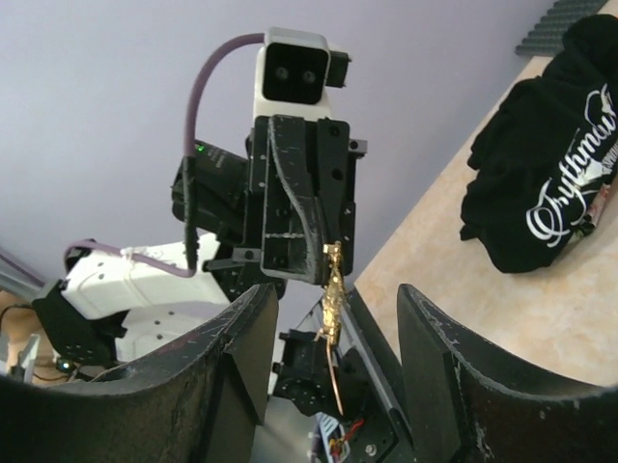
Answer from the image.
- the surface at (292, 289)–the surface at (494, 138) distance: 483 millimetres.
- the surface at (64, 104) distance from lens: 688 millimetres.
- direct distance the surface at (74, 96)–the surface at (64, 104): 21 millimetres.
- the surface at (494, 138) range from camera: 602 millimetres.
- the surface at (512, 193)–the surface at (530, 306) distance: 130 millimetres.
